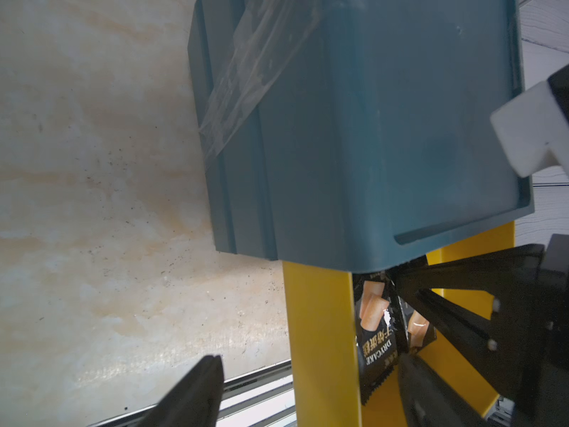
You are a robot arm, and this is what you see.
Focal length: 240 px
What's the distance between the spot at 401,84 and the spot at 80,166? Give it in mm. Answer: 260 millimeters
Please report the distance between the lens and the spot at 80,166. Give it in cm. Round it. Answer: 22 centimeters
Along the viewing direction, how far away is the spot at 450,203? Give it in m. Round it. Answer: 0.11 meters
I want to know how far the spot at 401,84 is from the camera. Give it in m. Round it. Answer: 0.09 meters
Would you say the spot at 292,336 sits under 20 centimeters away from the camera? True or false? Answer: true
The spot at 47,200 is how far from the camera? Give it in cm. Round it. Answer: 21 centimeters
